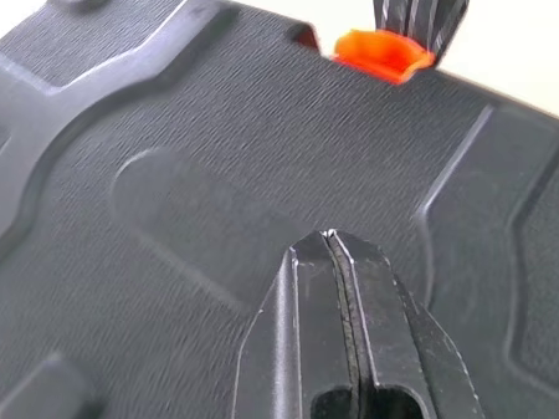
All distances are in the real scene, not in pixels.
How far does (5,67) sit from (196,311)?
0.380ft

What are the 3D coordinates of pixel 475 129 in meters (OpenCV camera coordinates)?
(0.050, -0.020, 0.124)

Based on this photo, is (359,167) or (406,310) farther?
(359,167)

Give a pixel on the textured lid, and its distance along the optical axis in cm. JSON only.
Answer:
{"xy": [203, 161], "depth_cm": 12.8}

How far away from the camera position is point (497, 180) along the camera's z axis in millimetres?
116

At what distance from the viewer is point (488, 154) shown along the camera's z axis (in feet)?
0.392

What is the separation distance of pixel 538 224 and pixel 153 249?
0.089 metres

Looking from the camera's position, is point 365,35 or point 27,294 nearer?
point 27,294

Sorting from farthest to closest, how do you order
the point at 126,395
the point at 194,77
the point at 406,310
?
1. the point at 194,77
2. the point at 126,395
3. the point at 406,310

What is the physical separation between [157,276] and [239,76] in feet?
0.206

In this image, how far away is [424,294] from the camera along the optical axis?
10.3cm

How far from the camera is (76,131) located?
14.0cm

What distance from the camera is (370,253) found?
0.283ft

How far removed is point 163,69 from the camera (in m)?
0.146

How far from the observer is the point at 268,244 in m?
0.112

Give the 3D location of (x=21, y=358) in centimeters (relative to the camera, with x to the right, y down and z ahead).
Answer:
(-5.8, 3.4, 11.0)

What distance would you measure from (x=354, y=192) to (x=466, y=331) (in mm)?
40

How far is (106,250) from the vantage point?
0.119m
